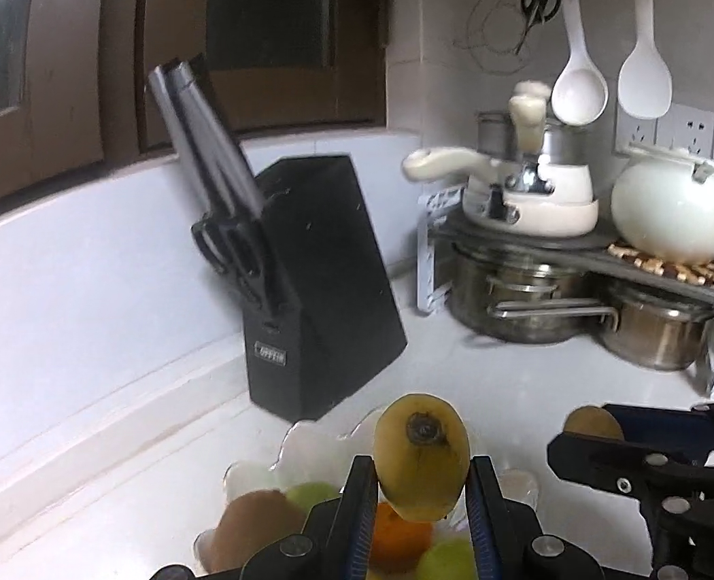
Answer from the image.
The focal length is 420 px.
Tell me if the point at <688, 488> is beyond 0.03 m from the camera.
yes
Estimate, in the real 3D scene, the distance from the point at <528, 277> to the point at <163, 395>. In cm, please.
40.7 cm
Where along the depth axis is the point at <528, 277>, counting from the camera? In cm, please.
44.7 cm
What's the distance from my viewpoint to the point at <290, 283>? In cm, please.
32.0 cm
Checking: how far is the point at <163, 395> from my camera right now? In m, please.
0.368 m
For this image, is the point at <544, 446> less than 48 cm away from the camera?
yes
